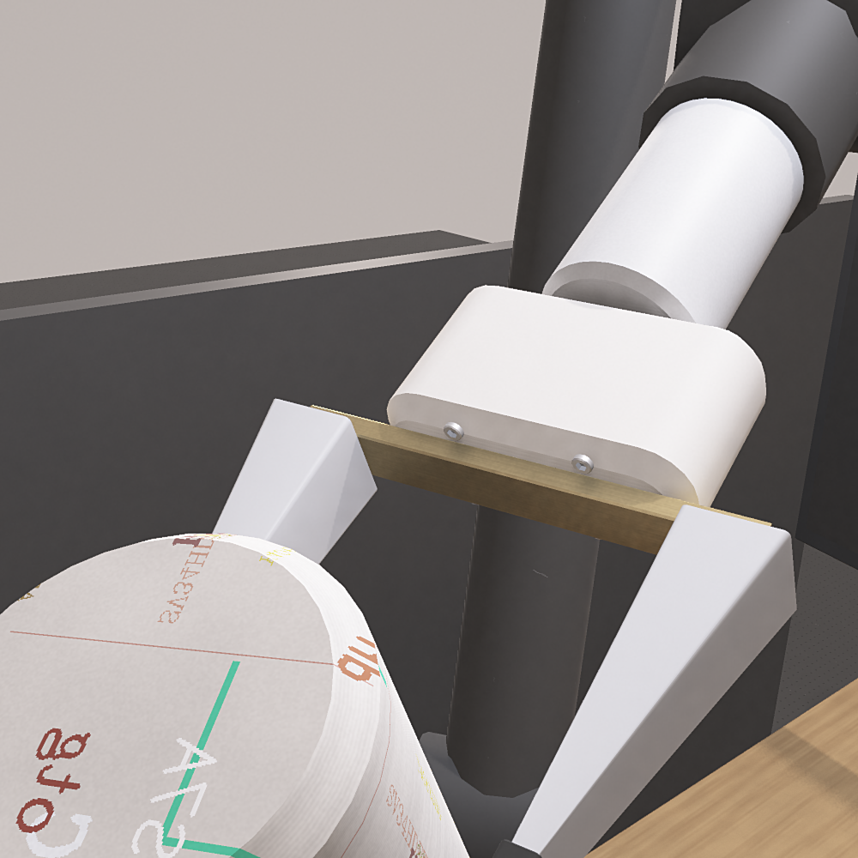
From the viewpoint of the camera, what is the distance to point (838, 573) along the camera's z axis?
320.9 centimetres

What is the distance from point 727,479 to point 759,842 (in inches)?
20.89

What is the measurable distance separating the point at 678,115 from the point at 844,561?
2.191ft

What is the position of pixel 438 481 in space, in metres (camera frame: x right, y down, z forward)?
(0.002, 0.013, 0.336)

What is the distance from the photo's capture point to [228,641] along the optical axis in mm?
224

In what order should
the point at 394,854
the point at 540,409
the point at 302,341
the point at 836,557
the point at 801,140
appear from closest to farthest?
the point at 394,854
the point at 540,409
the point at 801,140
the point at 302,341
the point at 836,557

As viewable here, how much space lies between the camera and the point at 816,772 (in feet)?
3.258

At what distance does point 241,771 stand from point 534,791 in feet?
1.372

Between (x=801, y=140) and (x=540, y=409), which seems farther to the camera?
(x=801, y=140)

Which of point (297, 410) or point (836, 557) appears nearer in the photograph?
point (297, 410)

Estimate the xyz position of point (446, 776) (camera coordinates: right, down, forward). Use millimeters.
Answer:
(8, 153, 610)

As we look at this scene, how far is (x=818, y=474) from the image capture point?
0.993 meters

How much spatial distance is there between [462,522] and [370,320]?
0.212m

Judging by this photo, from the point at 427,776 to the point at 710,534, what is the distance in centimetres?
8.2

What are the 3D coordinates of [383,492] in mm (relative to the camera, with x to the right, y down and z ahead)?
(-33, 47, 1010)

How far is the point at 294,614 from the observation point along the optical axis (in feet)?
0.737

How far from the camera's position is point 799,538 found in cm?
101.6

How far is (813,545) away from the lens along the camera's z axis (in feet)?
3.297

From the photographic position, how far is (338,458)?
0.336 meters

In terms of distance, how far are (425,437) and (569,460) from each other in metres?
0.039

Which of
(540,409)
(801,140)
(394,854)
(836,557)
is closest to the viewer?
(394,854)

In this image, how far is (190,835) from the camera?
20.0cm
